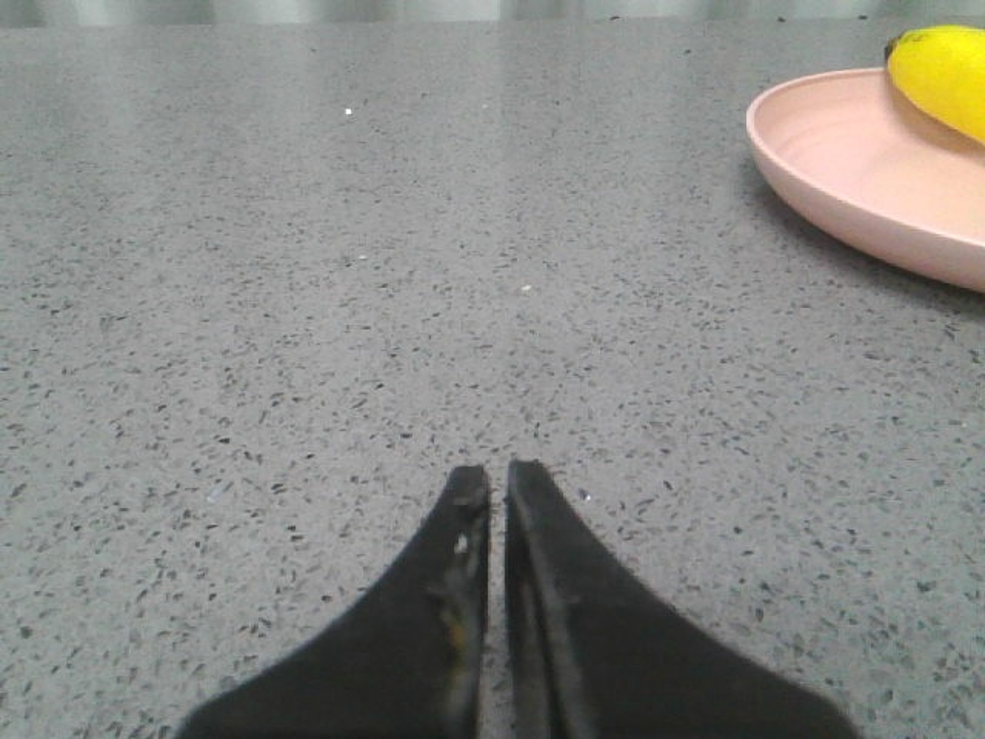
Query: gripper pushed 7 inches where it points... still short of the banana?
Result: yep
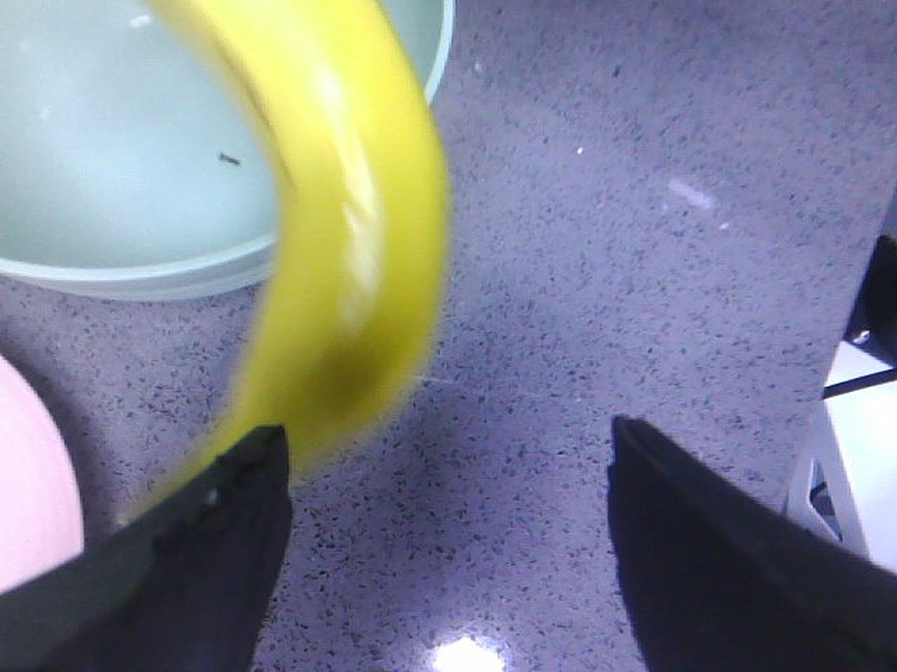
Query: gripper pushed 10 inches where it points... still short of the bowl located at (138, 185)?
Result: nope
